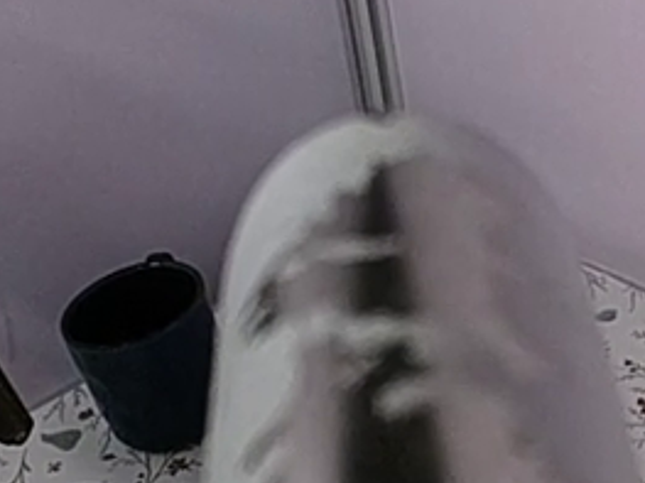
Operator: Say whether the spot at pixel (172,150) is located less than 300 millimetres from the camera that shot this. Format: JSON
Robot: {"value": false}
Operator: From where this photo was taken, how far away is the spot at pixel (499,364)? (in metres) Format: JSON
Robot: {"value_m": 0.066}
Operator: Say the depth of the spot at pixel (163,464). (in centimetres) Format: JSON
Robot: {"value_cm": 48.1}
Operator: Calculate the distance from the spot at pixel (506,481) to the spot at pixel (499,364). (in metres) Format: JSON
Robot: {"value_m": 0.011}
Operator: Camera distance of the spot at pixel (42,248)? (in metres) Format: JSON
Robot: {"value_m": 0.599}
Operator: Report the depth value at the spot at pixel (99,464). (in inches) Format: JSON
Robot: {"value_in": 19.4}
